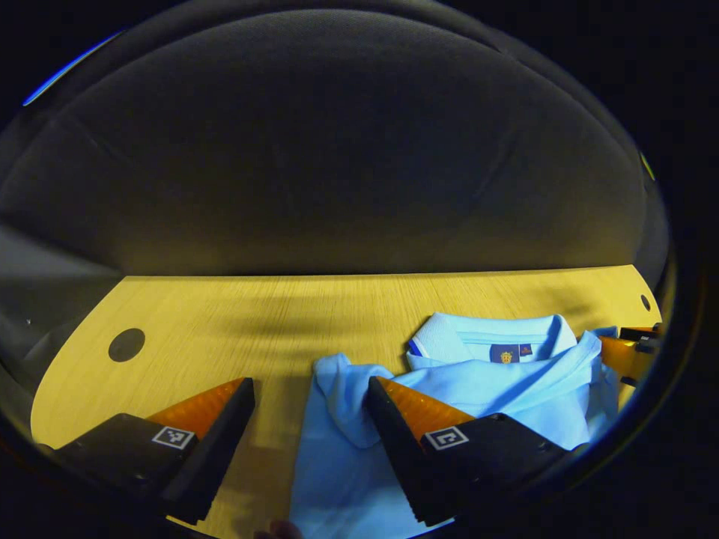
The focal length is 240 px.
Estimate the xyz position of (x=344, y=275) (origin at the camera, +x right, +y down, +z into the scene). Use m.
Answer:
(-0.016, 0.007, 0.256)

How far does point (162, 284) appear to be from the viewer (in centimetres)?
22.5

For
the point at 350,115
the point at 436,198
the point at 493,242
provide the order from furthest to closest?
the point at 493,242 → the point at 436,198 → the point at 350,115

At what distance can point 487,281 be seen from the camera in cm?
25.1

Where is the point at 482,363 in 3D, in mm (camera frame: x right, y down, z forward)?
(94, 75, 147)

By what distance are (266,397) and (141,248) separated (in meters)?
0.219

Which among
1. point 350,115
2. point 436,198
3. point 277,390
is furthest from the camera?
point 436,198

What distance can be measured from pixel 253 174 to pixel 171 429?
0.554 feet

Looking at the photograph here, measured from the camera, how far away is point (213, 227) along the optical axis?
0.567 feet

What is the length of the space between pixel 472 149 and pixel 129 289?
0.417 metres

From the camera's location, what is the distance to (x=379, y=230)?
0.642 feet

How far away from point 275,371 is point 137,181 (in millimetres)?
206

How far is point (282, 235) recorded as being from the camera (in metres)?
0.192

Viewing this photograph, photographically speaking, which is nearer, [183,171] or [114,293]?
[183,171]

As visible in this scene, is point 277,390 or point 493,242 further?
point 493,242

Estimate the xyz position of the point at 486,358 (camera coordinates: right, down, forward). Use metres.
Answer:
(0.111, 0.082, 0.170)

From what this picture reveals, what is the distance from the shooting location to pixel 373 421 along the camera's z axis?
11.6 cm

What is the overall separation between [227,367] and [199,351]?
0.034m

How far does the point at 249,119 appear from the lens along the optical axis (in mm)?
104

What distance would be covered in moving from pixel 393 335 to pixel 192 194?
0.673 ft

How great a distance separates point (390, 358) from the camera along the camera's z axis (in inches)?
6.73

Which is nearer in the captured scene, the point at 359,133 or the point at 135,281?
the point at 359,133

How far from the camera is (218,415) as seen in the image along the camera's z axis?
0.246 ft
